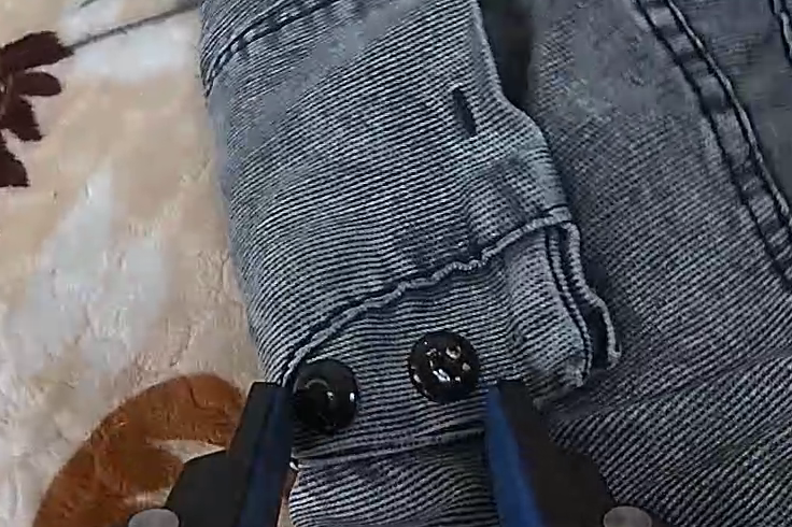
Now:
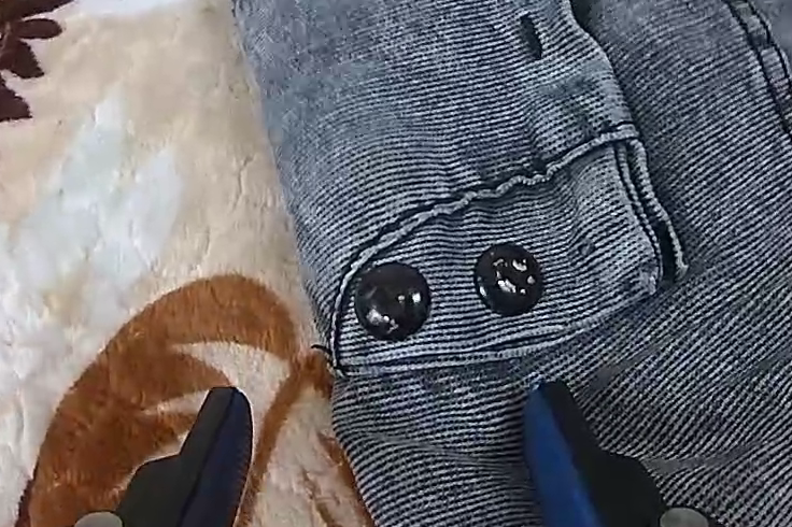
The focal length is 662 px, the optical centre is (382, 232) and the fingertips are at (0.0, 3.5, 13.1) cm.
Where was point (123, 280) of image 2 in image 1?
[108, 369]
